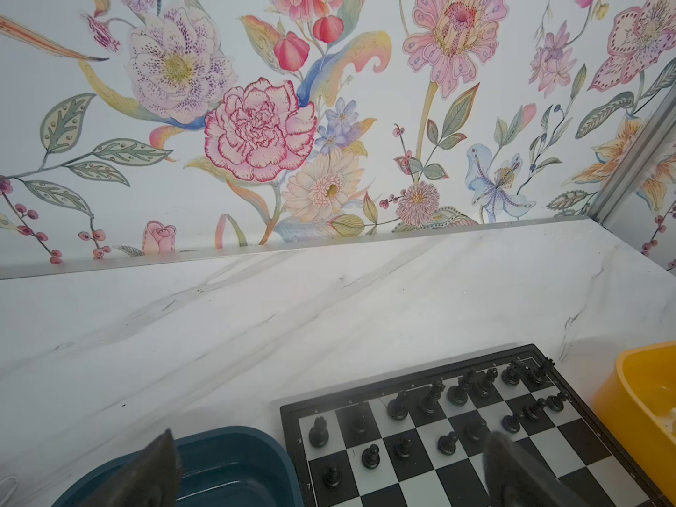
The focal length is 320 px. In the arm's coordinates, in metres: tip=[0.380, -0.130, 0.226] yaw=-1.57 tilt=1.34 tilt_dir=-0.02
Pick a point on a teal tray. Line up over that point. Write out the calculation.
Teal tray: pixel (227, 485)
Spot straight below the gripper: below the picture
Gap right in the picture ≈ -0.067 m
Gap up in the picture ≈ 0.057 m
Picture right, in the arm's axes = (cos(yaw), sin(yaw)) = (cos(-1.57), sin(-1.57)) = (0.001, -1.000)
Picture up, in the arm's axes = (-sin(yaw), cos(yaw)) = (1.000, 0.001)
Move = gap right × picture right + gap up × picture up = -0.067 × (0.001, -1.000) + 0.057 × (1.000, 0.001) = (0.057, 0.067) m
Target = tip + move = (0.380, -0.130) + (0.057, 0.067) = (0.437, -0.063) m
Distance to move = √(0.057² + 0.067²) = 0.088 m
Lined up before moving (within 0.02 m)? 0.088 ≥ 0.02, so no
